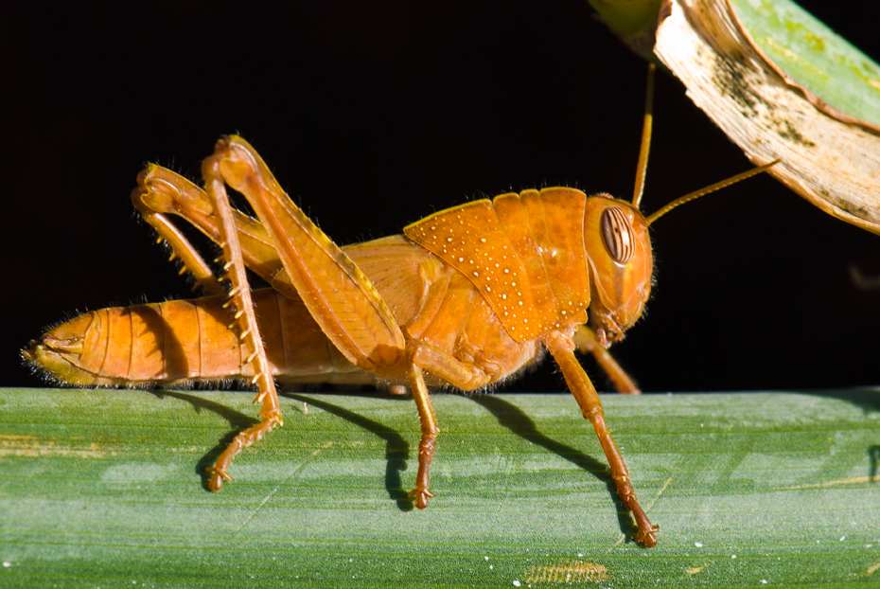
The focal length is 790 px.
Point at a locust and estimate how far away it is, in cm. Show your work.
Position in the image: (375, 300)
Edge pixels: (23, 351), (772, 164)
Apparent span = √((772 - 23)² + (351 - 164)²) = 772 px
Actual span ≈ 5.5 cm
Distance from the camera = focal length × actual span / apparent span = 790 × 5.5 / 772 = 5.6 cm
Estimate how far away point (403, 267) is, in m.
0.059
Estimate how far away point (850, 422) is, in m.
0.046
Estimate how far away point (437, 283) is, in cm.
5.8
